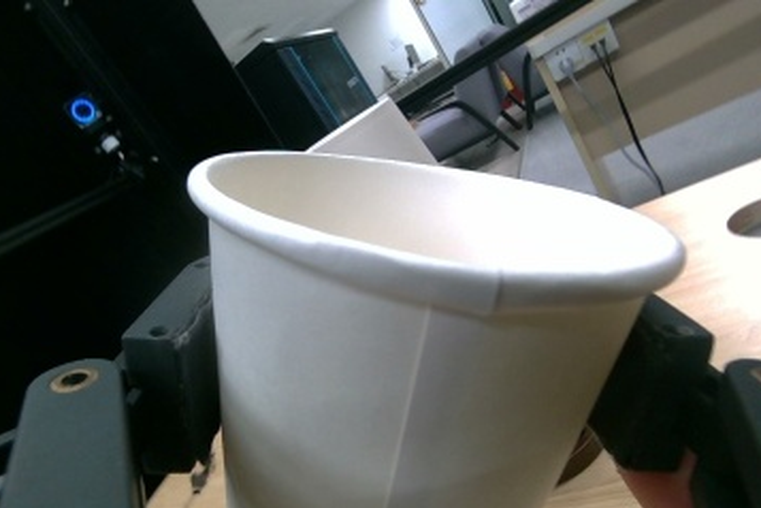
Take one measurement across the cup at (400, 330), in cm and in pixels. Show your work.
Real size ≈ 5.6 cm
Opposite edges: (216, 330), (629, 330)
Size in the image = 629 - 216 = 413 px
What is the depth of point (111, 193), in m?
1.229
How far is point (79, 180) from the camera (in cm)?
122.6
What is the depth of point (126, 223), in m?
1.309
